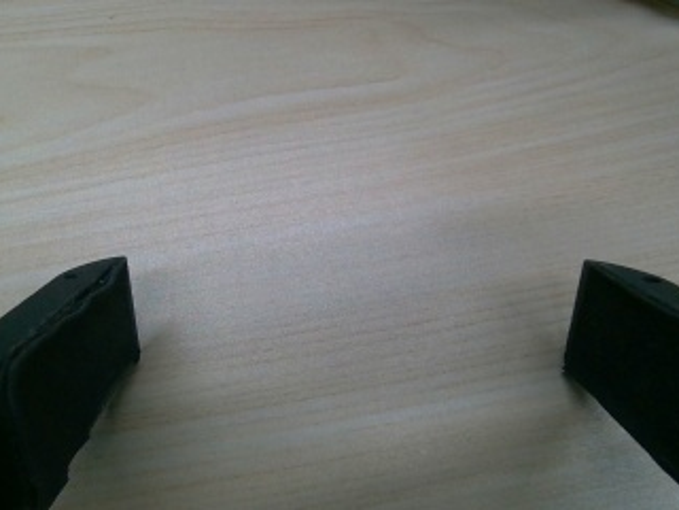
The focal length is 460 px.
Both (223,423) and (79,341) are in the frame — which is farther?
(223,423)

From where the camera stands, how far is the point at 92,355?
70mm

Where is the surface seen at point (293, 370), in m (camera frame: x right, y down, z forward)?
(-0.010, 0.025, 0.099)

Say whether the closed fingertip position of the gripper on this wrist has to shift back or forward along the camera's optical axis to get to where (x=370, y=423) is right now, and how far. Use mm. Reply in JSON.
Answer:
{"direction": "back", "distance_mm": 18}

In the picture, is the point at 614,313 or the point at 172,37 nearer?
the point at 614,313

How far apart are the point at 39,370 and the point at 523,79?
0.141 m

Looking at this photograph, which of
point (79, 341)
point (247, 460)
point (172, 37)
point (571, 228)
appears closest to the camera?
point (79, 341)

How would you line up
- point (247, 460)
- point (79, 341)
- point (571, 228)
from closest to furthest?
point (79, 341)
point (247, 460)
point (571, 228)

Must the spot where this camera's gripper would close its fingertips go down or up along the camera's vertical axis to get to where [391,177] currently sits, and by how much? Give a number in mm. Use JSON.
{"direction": "up", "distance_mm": 27}

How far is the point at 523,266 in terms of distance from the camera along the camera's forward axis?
0.370ft

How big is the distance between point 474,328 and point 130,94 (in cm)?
11.2

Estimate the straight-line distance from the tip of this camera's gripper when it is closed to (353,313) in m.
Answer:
0.011

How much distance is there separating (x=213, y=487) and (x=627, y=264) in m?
0.106

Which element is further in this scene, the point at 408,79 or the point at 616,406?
the point at 408,79

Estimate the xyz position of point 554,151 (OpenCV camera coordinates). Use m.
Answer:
(0.058, -0.028, 0.128)

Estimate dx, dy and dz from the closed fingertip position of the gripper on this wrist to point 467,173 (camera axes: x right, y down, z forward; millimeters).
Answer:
(31, -28, 10)

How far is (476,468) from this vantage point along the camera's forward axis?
93 mm

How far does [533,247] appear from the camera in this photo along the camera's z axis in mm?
115

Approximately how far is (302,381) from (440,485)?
0.111 feet

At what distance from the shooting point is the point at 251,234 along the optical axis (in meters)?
0.111

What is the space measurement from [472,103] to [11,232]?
0.127 metres

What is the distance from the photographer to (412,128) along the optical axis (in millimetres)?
128

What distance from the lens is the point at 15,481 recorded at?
0.056m

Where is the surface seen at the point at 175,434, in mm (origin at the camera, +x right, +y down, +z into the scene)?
(-34, 37, 91)

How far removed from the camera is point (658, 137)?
0.435 feet

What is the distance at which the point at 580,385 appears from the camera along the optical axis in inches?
3.99

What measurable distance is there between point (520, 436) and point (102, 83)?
141mm
